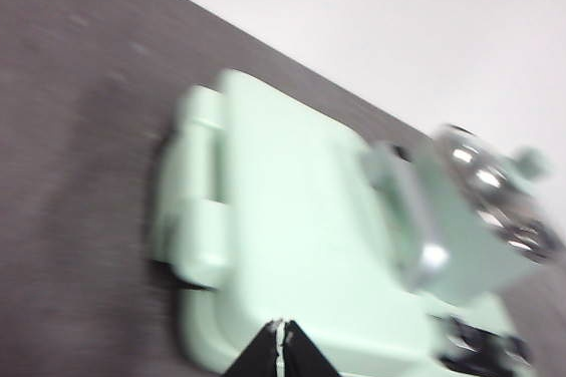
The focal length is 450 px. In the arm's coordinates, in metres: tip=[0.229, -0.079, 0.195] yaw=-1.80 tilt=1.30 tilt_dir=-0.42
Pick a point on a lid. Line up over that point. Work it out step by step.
Lid: at (495, 181)
Going straight down, the gripper lands: below the image
Gap right in the image ≈ 0.224 m
Gap up in the image ≈ 0.258 m
Image right, in the arm's axes = (cos(yaw), sin(yaw)) = (cos(-1.80), sin(-1.80)) = (-0.227, -0.974)
Image up, in the arm's axes = (-sin(yaw), cos(yaw)) = (0.974, -0.227)
Move = gap right · image right + gap up · image up = 0.224 · (-0.227, -0.974) + 0.258 · (0.974, -0.227) = (0.200, -0.277) m
New position = tip + move = (0.229, -0.079) + (0.200, -0.277) = (0.429, -0.356) m
Distance to move = √(0.200² + (-0.277)²) = 0.342 m
Lined up to begin with (within 0.02 m)? 0.342 ≥ 0.02, so no
